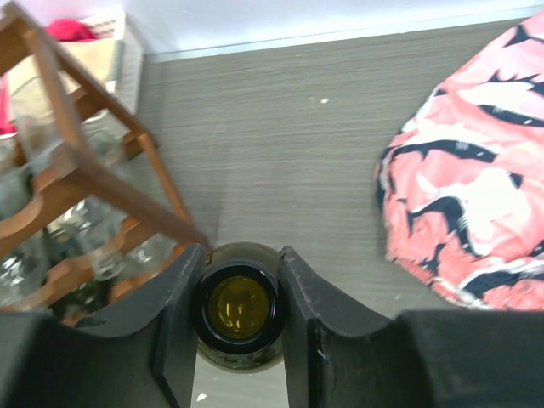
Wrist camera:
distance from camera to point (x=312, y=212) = 18.8 inches.
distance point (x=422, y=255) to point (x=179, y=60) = 19.6 inches.
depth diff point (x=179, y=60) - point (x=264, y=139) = 3.8 inches.
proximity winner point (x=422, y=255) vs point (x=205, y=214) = Point (x=422, y=255).
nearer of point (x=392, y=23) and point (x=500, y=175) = Point (x=500, y=175).
